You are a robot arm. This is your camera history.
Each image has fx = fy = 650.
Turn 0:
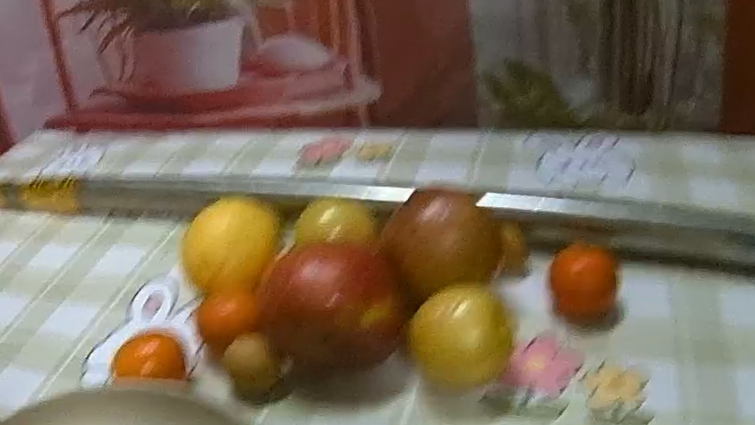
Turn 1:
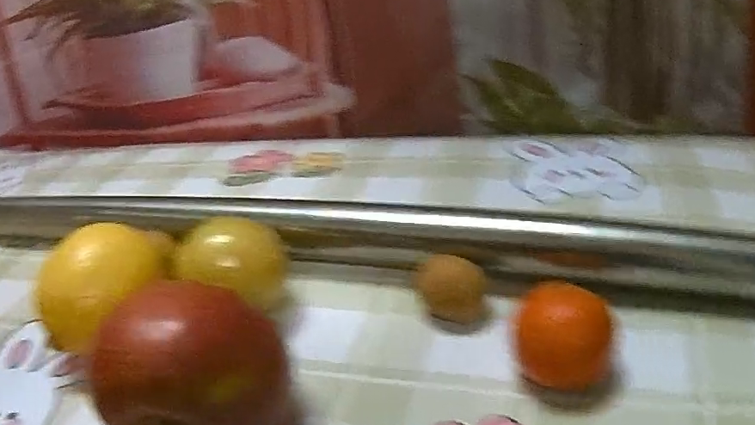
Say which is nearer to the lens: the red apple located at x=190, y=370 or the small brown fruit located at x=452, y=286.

the red apple

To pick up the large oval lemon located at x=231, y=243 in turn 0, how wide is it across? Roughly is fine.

6 centimeters

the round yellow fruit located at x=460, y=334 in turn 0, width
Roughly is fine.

5 centimeters

